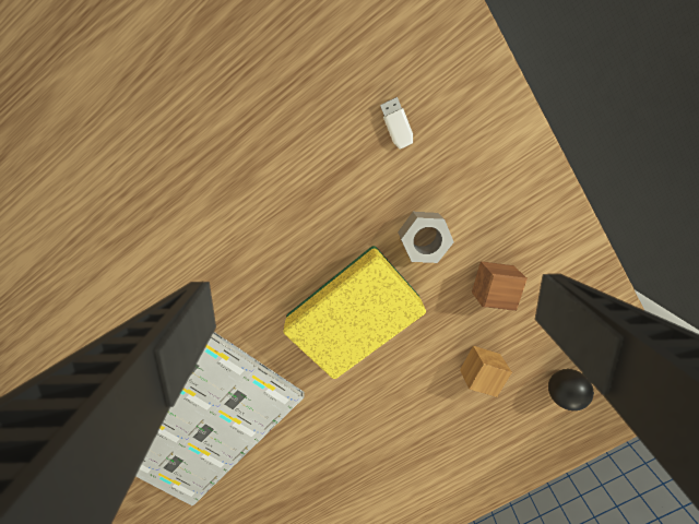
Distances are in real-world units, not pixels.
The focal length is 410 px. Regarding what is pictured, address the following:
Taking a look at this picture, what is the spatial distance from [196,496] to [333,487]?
152 millimetres

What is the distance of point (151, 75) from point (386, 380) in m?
0.34

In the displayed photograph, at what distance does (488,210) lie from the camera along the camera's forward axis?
354 millimetres

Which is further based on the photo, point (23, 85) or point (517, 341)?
point (517, 341)

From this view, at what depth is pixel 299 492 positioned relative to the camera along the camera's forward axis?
1.541ft

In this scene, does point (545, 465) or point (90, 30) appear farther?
point (545, 465)

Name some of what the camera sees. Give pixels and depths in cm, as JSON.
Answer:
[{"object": "cube", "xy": [498, 286], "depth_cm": 34.7}, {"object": "book", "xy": [215, 420], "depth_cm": 41.5}, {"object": "plug", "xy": [397, 123], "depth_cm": 31.6}, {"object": "nut", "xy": [435, 246], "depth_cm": 35.3}, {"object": "sponge", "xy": [354, 313], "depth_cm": 35.2}, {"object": "ball", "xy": [570, 390], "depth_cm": 38.8}]

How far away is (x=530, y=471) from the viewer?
472 millimetres

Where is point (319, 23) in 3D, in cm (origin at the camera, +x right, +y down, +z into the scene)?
(-2.2, -17.3, 29.7)

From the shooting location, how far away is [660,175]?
1208mm

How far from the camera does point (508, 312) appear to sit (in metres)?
0.39

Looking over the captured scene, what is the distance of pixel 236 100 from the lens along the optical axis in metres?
0.31

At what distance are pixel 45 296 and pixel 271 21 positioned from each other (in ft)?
1.00

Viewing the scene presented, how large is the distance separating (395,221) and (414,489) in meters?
0.32

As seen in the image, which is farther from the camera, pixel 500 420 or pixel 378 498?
pixel 378 498

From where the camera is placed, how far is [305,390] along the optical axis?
1.367 feet

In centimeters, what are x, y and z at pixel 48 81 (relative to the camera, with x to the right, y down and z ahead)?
(-22.3, -13.4, 30.4)

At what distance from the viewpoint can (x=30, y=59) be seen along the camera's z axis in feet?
0.98
